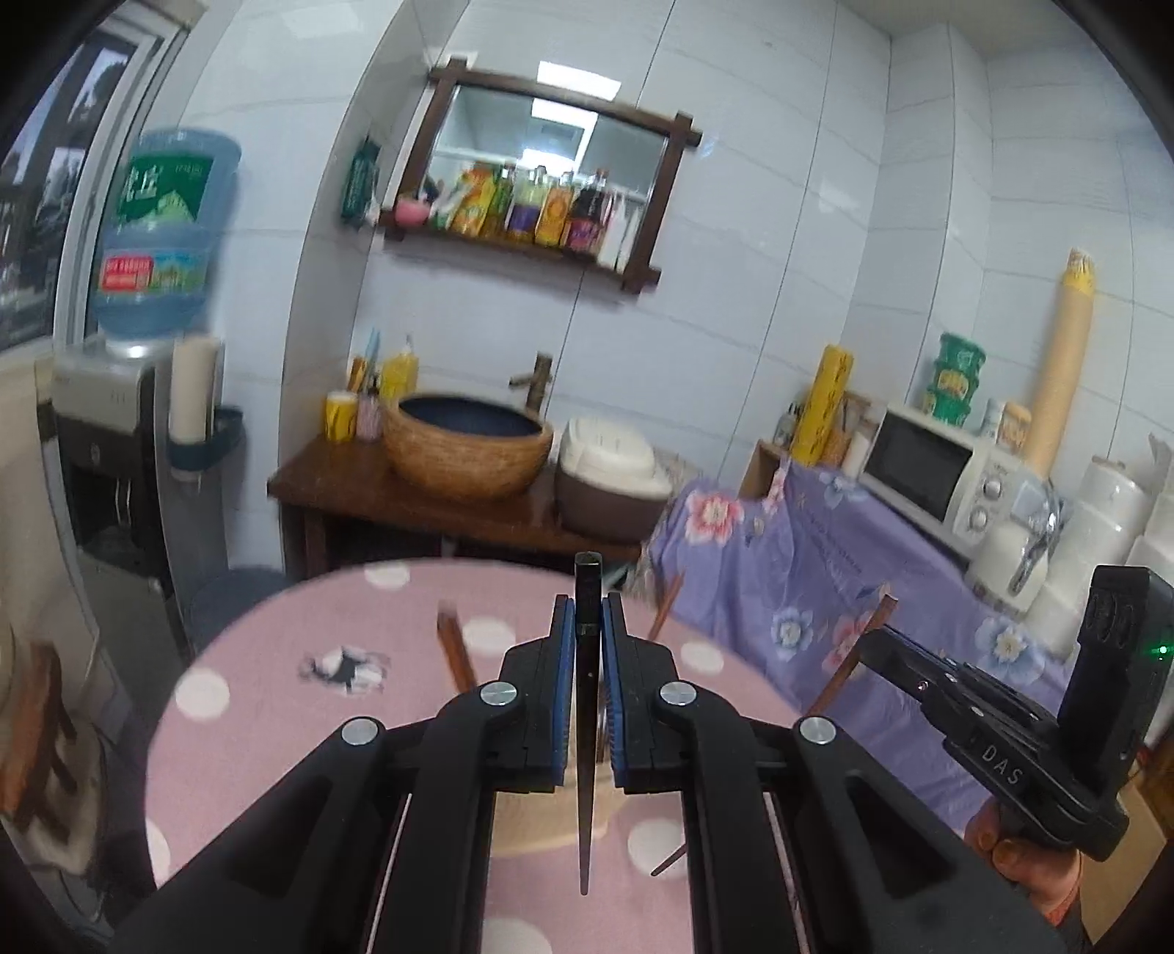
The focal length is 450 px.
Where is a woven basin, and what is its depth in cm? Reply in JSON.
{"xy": [462, 448], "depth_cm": 81.6}
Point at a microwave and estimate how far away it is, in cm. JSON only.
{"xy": [947, 478], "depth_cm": 77.6}
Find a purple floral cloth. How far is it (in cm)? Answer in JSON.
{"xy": [789, 574], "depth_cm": 105.5}
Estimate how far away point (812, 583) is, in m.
1.018
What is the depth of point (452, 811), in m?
0.050
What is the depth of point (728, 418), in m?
1.359
